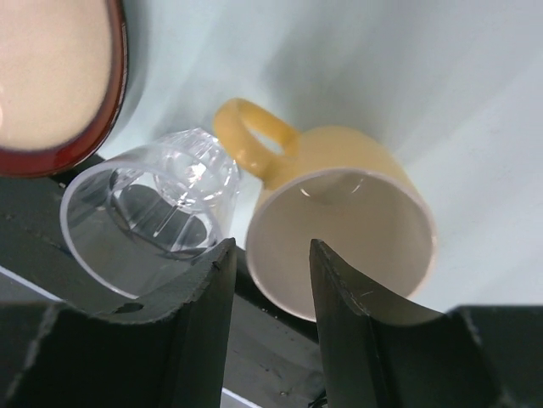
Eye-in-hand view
> Suppose the lens faces north horizontally: is the dark-red-rimmed cream dish near <63, 47> more to the west or east of the image centre?
[A] east [B] west
B
> Suppose the right side of the image were blacked out. Would the part of the dark-red-rimmed cream dish near <63, 47> be hidden?
[A] no [B] yes
A
